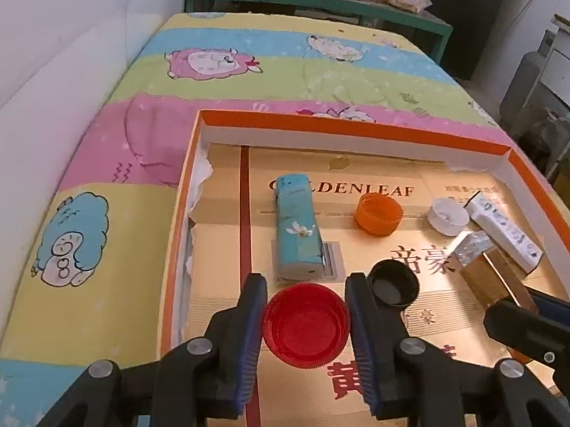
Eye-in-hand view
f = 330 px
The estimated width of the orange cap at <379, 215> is 2.9 cm.
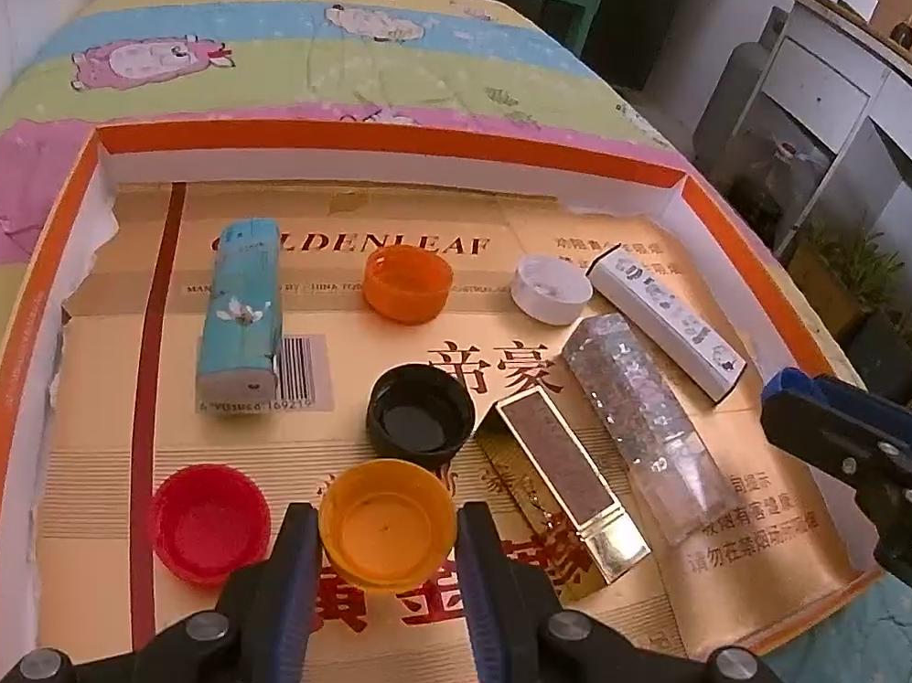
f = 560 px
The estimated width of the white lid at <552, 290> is 2.9 cm.
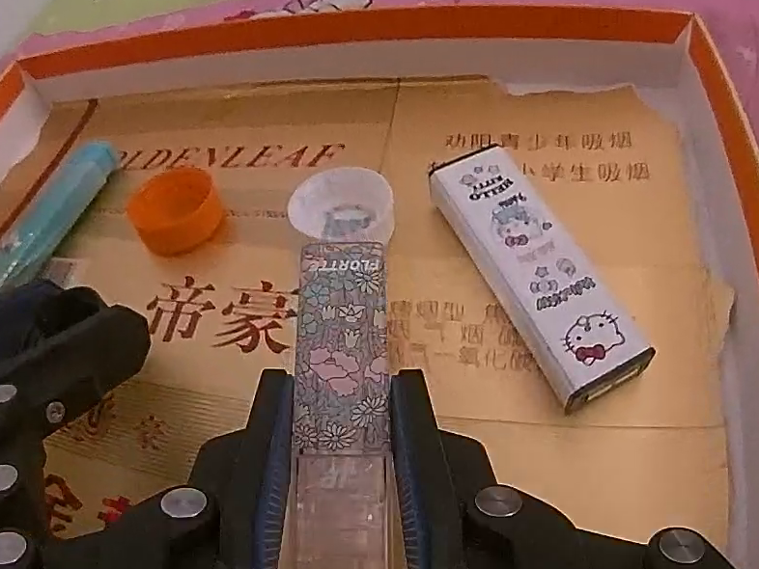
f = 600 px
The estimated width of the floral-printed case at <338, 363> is 1.9 cm.
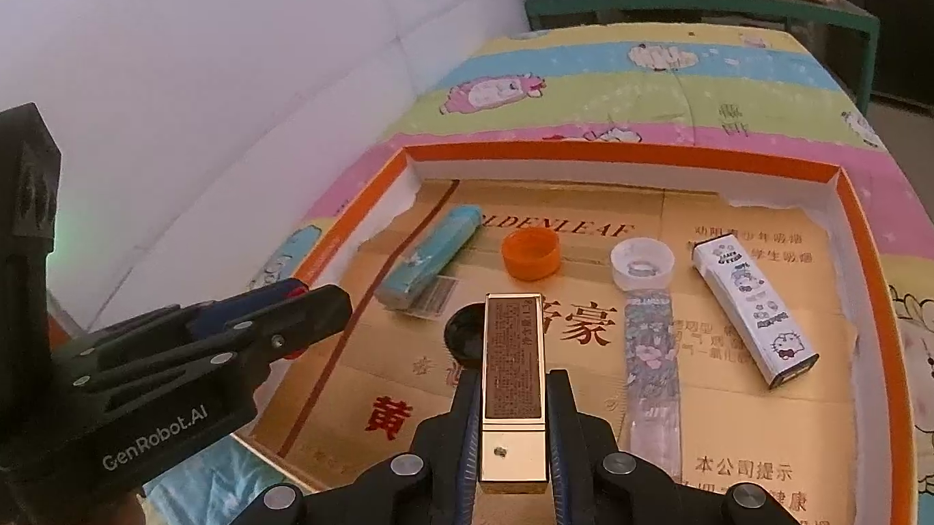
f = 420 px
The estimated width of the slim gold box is 1.7 cm.
